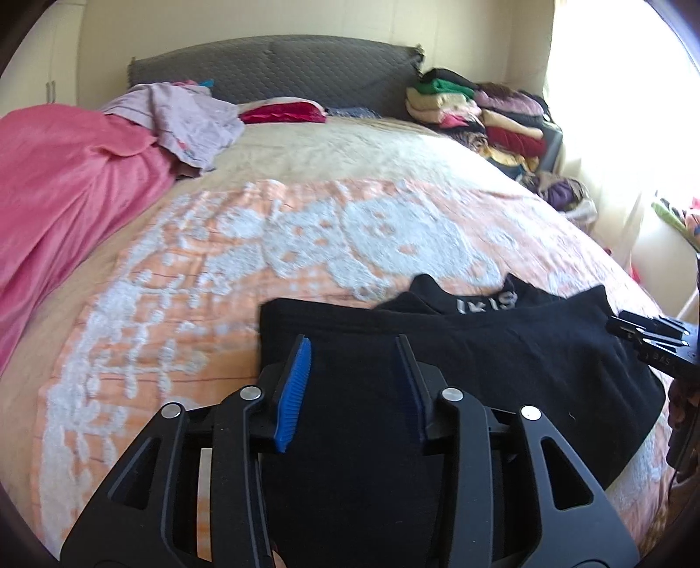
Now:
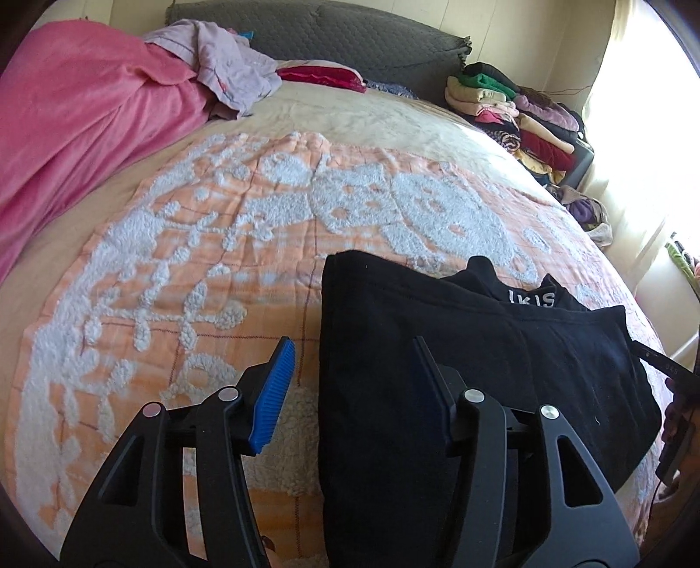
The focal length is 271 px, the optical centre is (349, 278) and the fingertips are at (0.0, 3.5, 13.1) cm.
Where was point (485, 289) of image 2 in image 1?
[426, 306]
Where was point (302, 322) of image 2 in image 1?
[252, 363]
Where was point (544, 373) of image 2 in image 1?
[495, 379]
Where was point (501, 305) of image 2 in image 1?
[445, 318]
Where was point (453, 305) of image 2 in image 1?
[385, 330]
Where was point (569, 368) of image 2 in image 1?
[531, 367]
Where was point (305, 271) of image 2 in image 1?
[254, 318]
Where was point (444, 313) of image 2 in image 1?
[374, 338]
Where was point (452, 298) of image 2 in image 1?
[384, 324]
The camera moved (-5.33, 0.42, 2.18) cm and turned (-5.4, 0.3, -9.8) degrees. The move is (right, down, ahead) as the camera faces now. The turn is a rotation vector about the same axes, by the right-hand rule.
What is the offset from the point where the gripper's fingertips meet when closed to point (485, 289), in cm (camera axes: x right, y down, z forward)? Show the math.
In image 1: (426, 306)
Lens distortion: too large to triangulate
Depth by eye ≈ 20.9 cm
Right of the camera ≈ 11.5 cm
Down from the camera ≈ 0.9 cm
From the fingertips = (right, down, depth) - fingertips = (11.5, 0.9, 20.9) - (0.0, 3.5, 13.1) = (11.5, -2.6, 7.8) cm
Between the fingers? no
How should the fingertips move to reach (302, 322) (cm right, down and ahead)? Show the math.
In image 1: (252, 363)
Lens distortion: too large to triangulate
Depth by eye ≈ 17.4 cm
Right of the camera = (x - centre x) * depth / focal length = (302 - 349) * 17.4 / 271 = -3.0 cm
Down from the camera = (y - centre y) * depth / focal length = (322 - 278) * 17.4 / 271 = 2.8 cm
From the fingertips = (right, down, depth) - fingertips = (-3.0, 2.8, 17.4) - (0.0, 3.5, 13.1) = (-3.0, -0.7, 4.3) cm
Between the fingers? no
